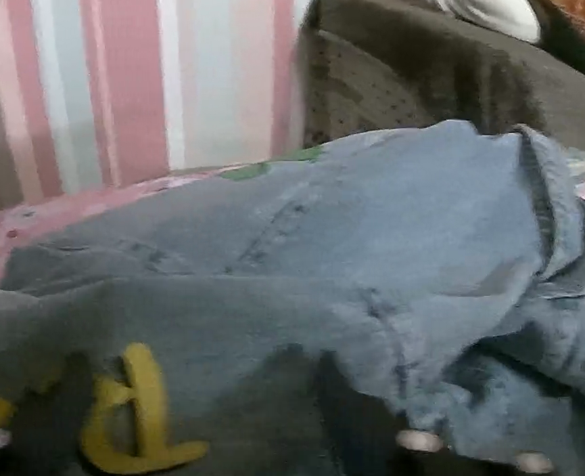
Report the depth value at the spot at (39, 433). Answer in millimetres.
It's 66 millimetres away.

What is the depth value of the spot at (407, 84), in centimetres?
Its depth is about 63.1 centimetres.

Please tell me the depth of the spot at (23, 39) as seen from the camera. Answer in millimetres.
Depth: 591 millimetres.

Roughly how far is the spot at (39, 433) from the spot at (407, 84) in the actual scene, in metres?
Roughly 0.678 metres in a straight line.

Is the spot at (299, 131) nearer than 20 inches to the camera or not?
nope

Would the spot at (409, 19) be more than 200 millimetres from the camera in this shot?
yep

